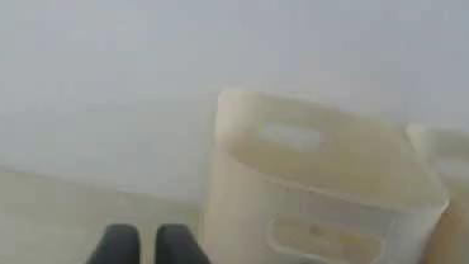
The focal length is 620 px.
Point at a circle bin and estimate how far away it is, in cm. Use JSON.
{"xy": [327, 212], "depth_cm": 44.4}
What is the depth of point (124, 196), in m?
0.724
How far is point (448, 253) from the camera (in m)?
0.483
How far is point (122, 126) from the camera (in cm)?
71.3
